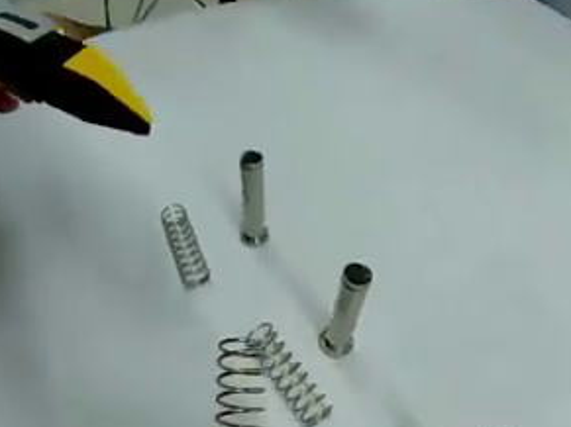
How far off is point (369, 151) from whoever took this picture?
31.3cm.

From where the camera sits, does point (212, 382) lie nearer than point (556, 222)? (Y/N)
Y.

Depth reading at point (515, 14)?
71.2cm.

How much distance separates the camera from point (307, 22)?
50.9cm.

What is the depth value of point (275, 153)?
30.3cm.

